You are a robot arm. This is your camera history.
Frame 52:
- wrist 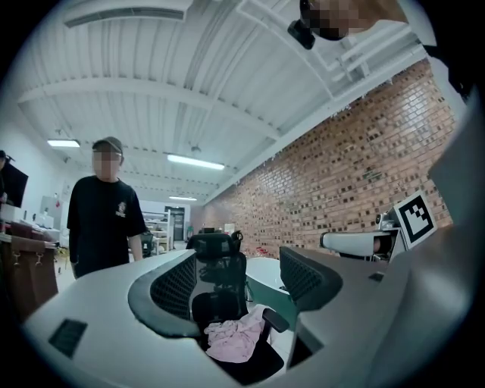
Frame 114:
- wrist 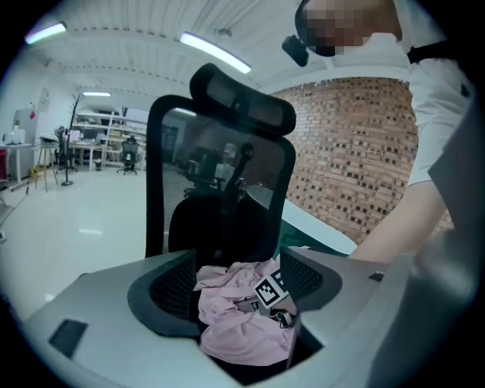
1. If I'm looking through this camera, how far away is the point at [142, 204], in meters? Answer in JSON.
{"estimate_m": 1.62}
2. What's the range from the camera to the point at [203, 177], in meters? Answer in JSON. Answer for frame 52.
{"estimate_m": 3.90}
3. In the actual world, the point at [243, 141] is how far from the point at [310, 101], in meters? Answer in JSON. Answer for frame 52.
{"estimate_m": 1.45}
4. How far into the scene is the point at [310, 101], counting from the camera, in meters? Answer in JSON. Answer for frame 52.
{"estimate_m": 1.37}
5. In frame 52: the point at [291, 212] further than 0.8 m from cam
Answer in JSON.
{"estimate": true}
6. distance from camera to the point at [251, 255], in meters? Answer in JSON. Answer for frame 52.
{"estimate_m": 2.14}
